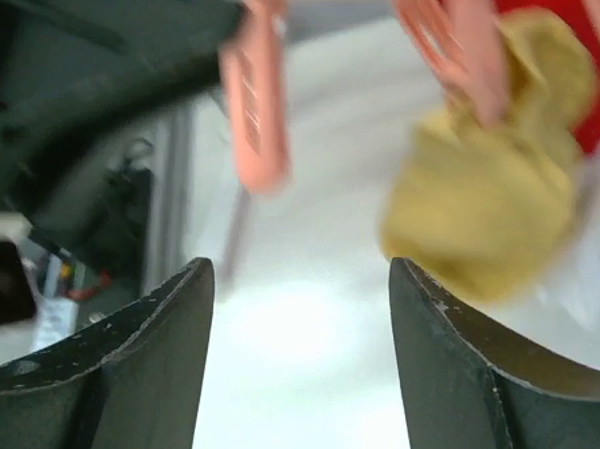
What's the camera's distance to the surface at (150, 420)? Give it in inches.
That's 3.6 in.
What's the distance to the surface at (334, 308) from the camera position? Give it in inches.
The surface at (334, 308) sits about 18.1 in away.
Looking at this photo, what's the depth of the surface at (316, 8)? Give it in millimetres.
It's roughly 657 mm from the lens.
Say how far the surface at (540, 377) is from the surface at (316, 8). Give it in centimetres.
Estimated: 65.8 cm.
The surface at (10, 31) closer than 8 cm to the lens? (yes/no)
No
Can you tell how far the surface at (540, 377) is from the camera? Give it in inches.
Roughly 2.8 in.
